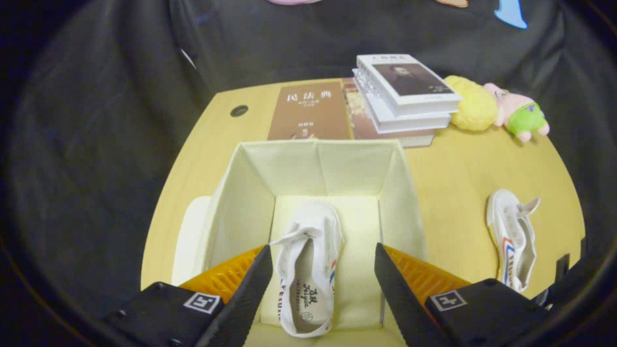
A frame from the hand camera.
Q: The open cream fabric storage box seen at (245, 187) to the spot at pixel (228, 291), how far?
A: 18.7 cm
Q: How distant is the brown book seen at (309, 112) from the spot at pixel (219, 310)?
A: 46.7 cm
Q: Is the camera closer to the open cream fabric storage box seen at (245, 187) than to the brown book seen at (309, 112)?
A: yep
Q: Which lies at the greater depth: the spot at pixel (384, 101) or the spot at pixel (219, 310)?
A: the spot at pixel (384, 101)
